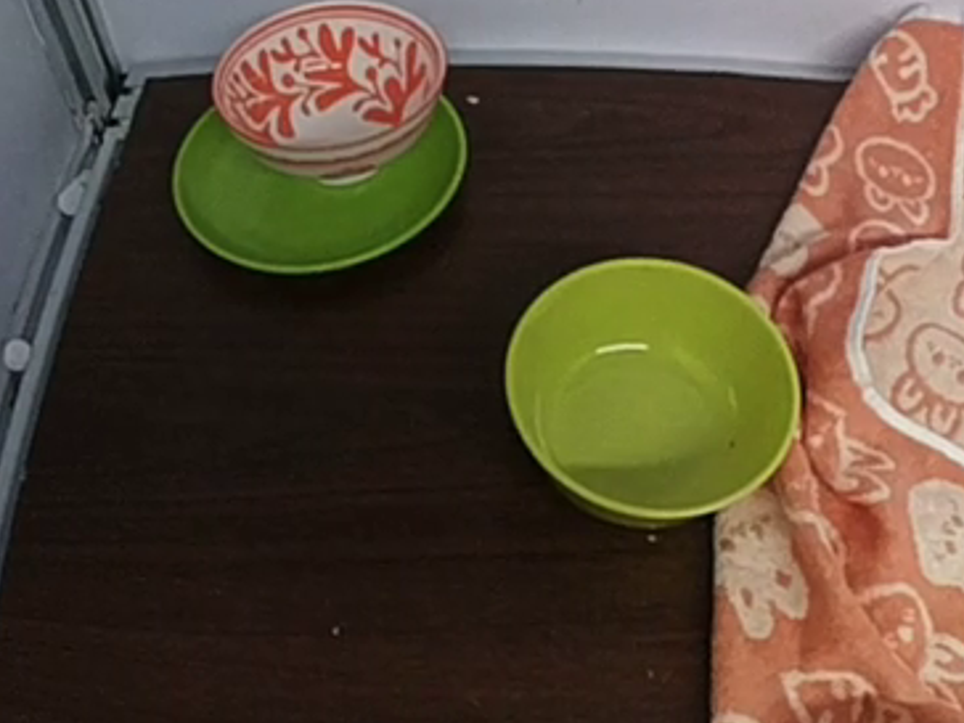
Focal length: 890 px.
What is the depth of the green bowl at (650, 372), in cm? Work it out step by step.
Actual size: about 11.0 cm
Opposite edges: (575, 273), (728, 502)
Apparent size = sqrt((728 - 575)^2 + (502 - 273)^2) = 275 px
Distance = focal length * actual size / apparent size = 890 * 11.0 / 275 = 35.6 cm
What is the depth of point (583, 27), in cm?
51.2
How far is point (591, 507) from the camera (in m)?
0.32
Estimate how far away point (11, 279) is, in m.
0.46
